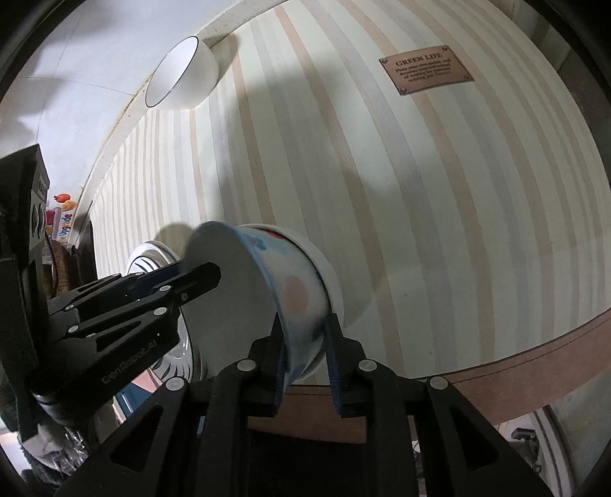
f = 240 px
the point at (441, 179) depth value = 14.0 cm.
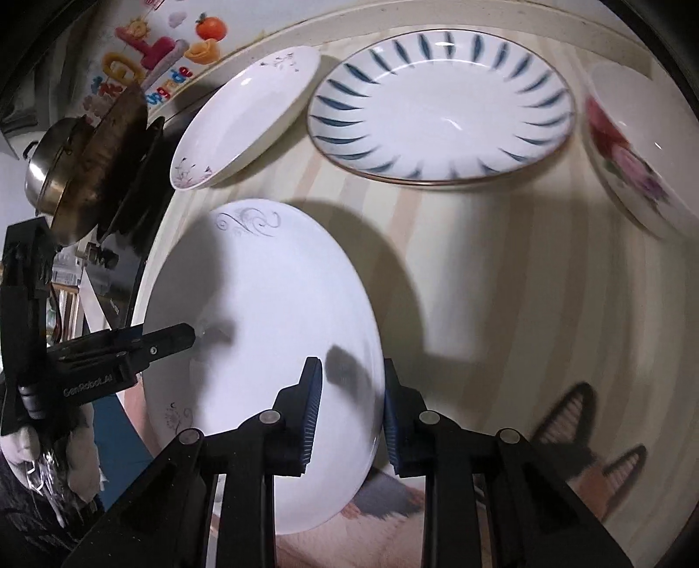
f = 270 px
the point at (252, 439) depth value = 6.5 cm.
